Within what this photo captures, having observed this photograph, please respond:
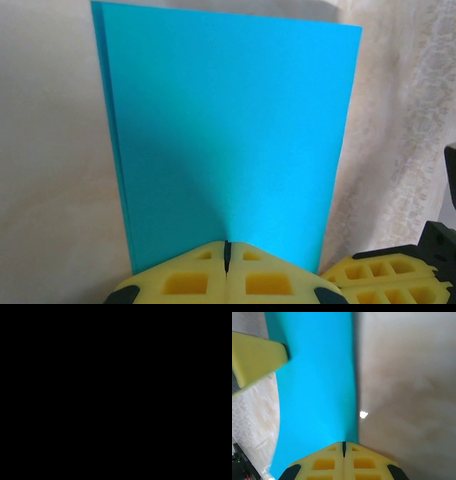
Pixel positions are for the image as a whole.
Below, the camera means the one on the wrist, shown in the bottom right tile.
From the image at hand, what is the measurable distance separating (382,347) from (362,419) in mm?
40

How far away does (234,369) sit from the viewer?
8.6 centimetres

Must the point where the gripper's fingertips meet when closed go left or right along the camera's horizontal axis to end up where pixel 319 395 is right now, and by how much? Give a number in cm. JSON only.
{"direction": "left", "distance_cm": 1.9}

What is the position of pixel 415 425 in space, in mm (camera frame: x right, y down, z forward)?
(32, 13, 62)

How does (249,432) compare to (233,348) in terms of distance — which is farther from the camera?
(249,432)

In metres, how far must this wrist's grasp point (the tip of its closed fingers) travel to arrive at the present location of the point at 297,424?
0.063

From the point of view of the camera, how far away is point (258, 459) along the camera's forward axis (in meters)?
0.300

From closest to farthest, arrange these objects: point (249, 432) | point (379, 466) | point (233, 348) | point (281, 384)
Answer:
point (379, 466) < point (233, 348) < point (281, 384) < point (249, 432)

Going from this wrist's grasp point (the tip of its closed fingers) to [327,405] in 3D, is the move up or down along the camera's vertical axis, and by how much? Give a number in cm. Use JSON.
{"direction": "up", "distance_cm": 3.0}

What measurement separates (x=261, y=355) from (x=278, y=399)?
65 mm

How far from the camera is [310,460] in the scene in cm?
6.8

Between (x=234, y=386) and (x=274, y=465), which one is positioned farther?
(x=274, y=465)

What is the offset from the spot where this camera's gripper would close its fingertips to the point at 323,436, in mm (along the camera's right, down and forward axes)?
(-17, -4, 17)

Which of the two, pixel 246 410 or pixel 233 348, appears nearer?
pixel 233 348

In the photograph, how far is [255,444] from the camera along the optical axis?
0.930 ft

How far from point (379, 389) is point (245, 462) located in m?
0.478

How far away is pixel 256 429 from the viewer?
0.242m

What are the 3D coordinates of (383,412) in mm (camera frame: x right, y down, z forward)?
(20, 8, 71)

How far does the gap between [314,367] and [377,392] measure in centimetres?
4.9

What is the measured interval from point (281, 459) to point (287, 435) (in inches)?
2.60

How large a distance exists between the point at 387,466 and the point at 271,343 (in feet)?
0.357

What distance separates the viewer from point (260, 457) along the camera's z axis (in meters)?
0.283

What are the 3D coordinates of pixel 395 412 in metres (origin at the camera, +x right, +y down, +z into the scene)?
(0.025, 0.007, 0.066)

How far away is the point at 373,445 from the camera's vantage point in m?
0.080

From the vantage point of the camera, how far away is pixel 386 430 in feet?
0.236

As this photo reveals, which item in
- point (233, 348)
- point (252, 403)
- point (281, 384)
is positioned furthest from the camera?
point (252, 403)

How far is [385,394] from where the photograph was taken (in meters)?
0.067
